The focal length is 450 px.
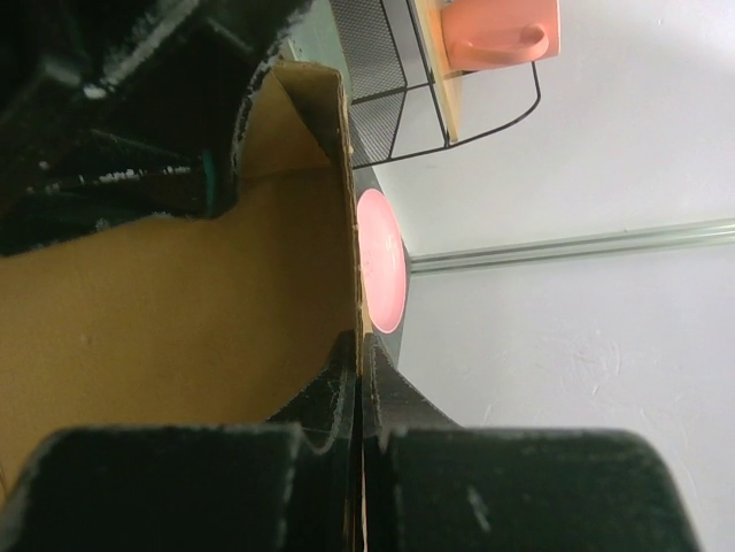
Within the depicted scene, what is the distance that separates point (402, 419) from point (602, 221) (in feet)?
2.585

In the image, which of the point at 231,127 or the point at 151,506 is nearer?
the point at 151,506

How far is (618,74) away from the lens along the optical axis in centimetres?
57.0

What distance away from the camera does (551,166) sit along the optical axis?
0.689 metres

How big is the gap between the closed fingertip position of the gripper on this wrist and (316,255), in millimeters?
62

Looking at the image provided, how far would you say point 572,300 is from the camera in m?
0.737

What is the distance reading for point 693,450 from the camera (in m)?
0.544

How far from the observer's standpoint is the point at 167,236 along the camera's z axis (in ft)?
0.647

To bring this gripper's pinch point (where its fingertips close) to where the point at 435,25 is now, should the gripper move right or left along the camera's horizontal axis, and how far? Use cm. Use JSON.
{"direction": "right", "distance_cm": 6.6}

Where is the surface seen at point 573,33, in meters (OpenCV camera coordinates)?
(0.255, -0.297, 0.543)

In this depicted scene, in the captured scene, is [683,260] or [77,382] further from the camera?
[683,260]

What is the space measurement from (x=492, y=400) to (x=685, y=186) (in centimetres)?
43.7

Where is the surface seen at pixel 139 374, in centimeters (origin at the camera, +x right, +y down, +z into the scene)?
(-9.4, 4.0, 18.5)

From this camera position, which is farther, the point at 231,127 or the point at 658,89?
the point at 658,89

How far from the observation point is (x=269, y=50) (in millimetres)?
80

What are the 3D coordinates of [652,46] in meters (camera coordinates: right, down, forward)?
(0.349, -0.280, 0.539)

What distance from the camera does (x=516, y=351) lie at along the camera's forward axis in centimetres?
71.4

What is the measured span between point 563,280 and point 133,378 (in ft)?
2.390

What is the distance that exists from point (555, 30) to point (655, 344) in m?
0.476

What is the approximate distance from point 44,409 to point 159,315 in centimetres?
5.6

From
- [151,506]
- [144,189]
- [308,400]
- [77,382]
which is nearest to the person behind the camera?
[151,506]

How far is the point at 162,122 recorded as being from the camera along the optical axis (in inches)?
3.72

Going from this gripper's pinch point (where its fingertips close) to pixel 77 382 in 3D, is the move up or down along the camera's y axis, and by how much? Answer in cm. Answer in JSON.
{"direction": "down", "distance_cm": 2.2}

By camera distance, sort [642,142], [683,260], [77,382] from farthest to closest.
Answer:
[683,260] > [642,142] > [77,382]

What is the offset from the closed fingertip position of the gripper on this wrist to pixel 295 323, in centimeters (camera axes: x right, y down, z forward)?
(-2.8, -0.1, 4.5)

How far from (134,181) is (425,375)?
26.45 inches

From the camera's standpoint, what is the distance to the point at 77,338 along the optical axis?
184 mm
